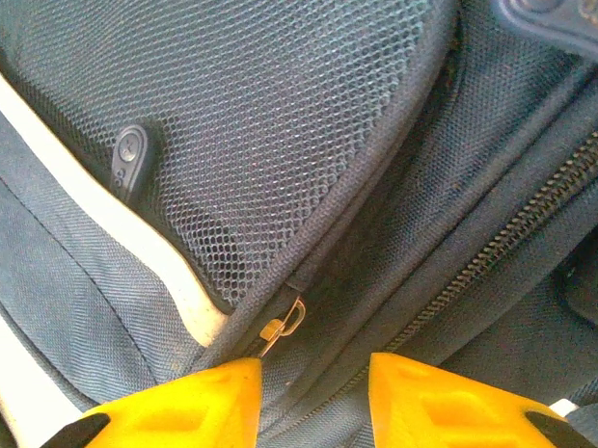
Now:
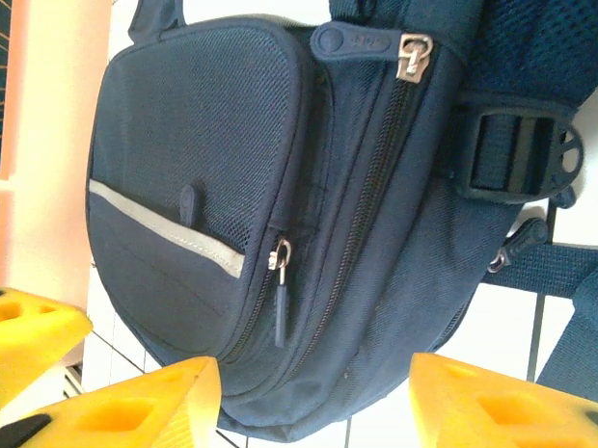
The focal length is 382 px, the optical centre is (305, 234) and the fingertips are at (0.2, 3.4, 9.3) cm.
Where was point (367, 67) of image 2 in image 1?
[548, 61]
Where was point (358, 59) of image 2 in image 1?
[548, 41]
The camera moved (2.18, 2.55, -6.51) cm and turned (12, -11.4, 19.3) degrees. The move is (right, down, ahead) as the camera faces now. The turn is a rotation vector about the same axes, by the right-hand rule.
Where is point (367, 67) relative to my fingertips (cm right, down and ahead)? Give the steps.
Same point in image 1: (548, 61)
Lens distortion: small
With the camera's turn undone = (548, 61) rotated by (-12, 11.4, -19.3) degrees = (573, 49)
Disparity in x = 573 - 367 = 206 px
Pixels from centre = 573 - 305 = 268 px
Depth = (focal length * move right - pixels from centre * move ahead) / disparity = (382 * 2.18 - 268 * (-6.51)) / 206 = (832.76 - (-1744.68)) / 206 = 2577.44 / 206 = 12.5 cm
Right of the camera = (x - centre x) * depth / focal length = (367 - 305) * 12.5 / 382 = 2.0 cm
Down from the camera = (y - centre y) * depth / focal length = (67 - 234) * 12.5 / 382 = -5.5 cm
From the fingertips = (right, down, depth) - fingertips = (2.0, -5.5, 12.5) - (0.2, 3.4, 9.3) = (1.8, -8.9, 3.2) cm
Would closing now pinch that exact spot? no
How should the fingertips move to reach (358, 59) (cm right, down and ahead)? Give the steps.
Same point in image 1: (548, 41)
Lens distortion: small
With the camera's turn undone = (548, 41) rotated by (-12, 11.4, -19.3) degrees = (563, 32)
Disparity in x = 563 - 358 = 205 px
Pixels from centre = 563 - 305 = 258 px
Depth = (focal length * move right - pixels from centre * move ahead) / disparity = (382 * 2.18 - 258 * (-6.51)) / 205 = (832.76 - (-1679.58)) / 205 = 2512.34 / 205 = 12.3 cm
Right of the camera = (x - centre x) * depth / focal length = (358 - 305) * 12.3 / 382 = 1.7 cm
Down from the camera = (y - centre y) * depth / focal length = (59 - 234) * 12.3 / 382 = -5.6 cm
From the fingertips = (right, down, depth) - fingertips = (1.7, -5.6, 12.3) - (0.2, 3.4, 9.3) = (1.5, -9.0, 3.0) cm
Would closing now pinch that exact spot? no
